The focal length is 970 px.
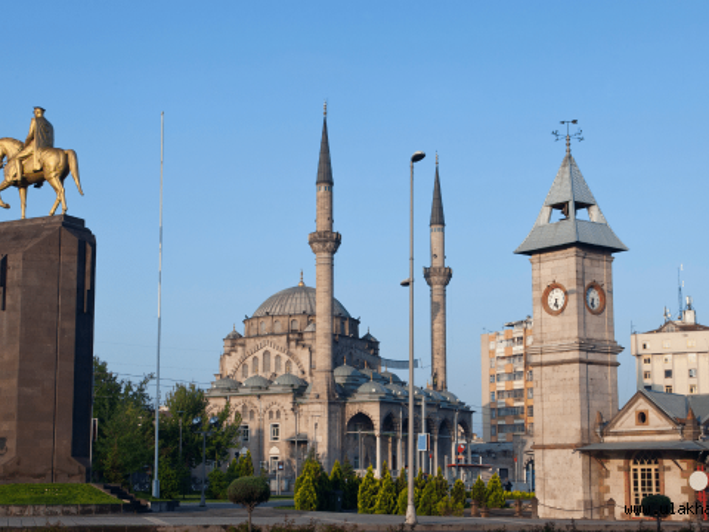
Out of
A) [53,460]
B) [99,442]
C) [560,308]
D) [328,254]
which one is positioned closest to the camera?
[53,460]

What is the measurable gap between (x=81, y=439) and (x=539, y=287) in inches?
744

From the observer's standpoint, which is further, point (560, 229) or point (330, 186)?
point (330, 186)

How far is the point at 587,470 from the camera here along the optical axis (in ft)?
122

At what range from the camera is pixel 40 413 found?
31.9m

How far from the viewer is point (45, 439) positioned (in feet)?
105

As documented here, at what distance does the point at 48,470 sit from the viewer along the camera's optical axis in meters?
31.8

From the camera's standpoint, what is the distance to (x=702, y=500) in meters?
34.1

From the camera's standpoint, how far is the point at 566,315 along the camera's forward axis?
127ft

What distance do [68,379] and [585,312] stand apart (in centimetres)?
1975

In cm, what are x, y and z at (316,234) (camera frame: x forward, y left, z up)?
(7607, 295, 248)

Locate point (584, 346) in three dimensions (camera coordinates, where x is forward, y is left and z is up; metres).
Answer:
(37.97, -8.84, -3.10)

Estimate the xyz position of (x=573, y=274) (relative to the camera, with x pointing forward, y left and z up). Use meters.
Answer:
(38.62, -8.59, -0.32)

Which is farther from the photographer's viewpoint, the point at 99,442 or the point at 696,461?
the point at 99,442

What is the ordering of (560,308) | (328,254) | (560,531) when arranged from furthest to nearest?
(328,254)
(560,308)
(560,531)

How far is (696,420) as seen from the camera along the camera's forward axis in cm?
3531

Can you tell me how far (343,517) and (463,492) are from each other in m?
8.50

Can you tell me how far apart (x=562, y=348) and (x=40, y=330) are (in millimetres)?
19631

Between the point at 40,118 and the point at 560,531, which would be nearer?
the point at 560,531

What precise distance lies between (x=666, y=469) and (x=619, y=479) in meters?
2.15

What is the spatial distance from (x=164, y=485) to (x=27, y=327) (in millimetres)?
15707

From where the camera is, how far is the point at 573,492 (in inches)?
1466

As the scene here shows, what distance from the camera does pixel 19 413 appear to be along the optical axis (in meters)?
31.6
